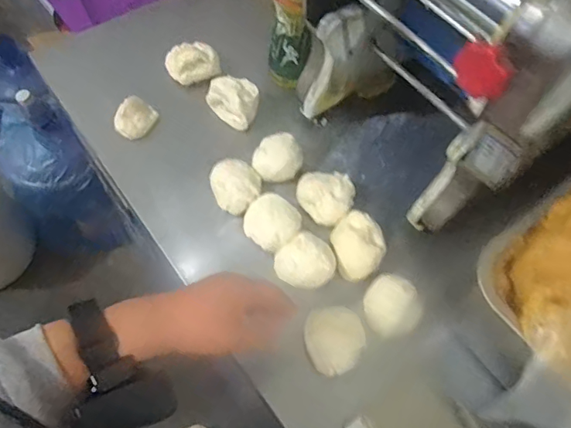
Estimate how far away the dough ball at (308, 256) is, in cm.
58.7
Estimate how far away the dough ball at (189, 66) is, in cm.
73.5
